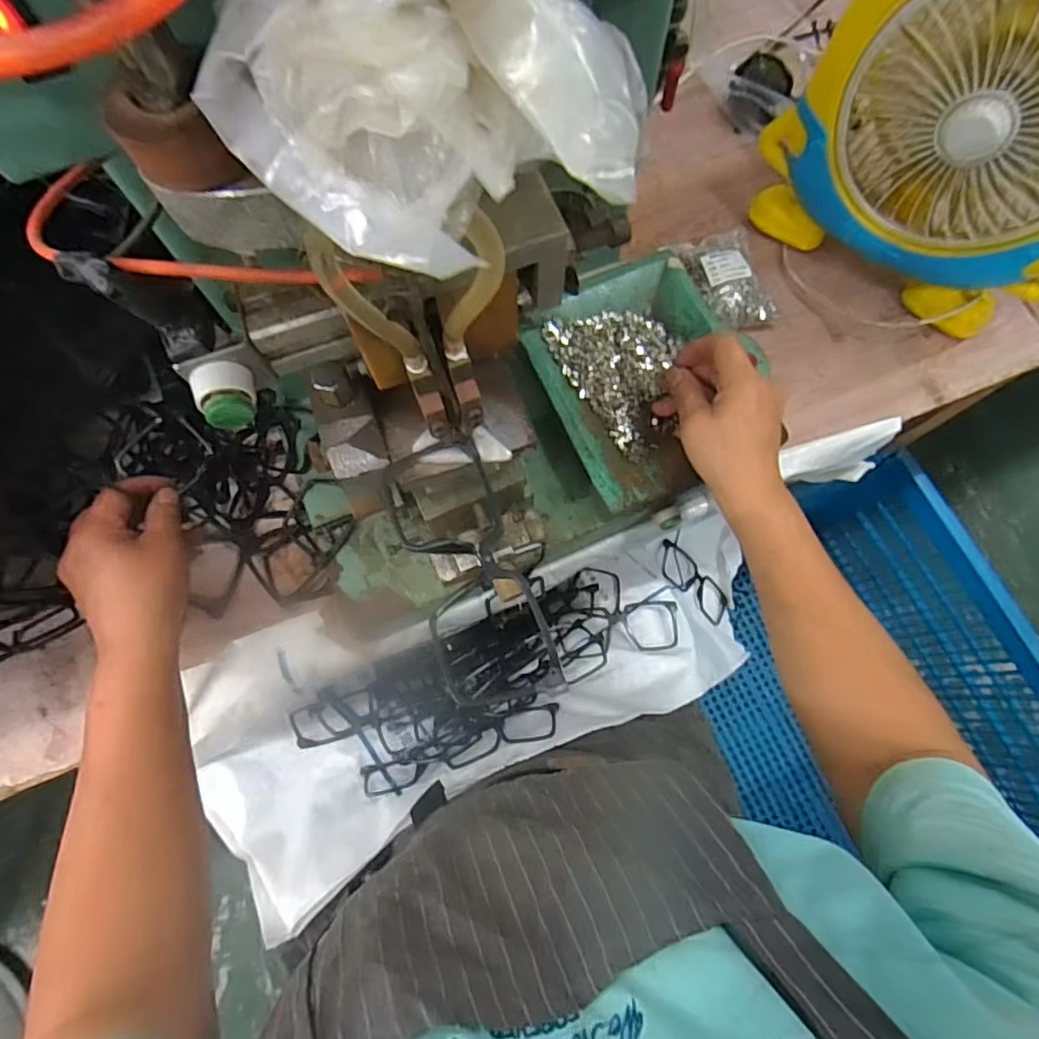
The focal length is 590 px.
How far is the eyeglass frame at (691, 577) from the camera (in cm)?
78.2
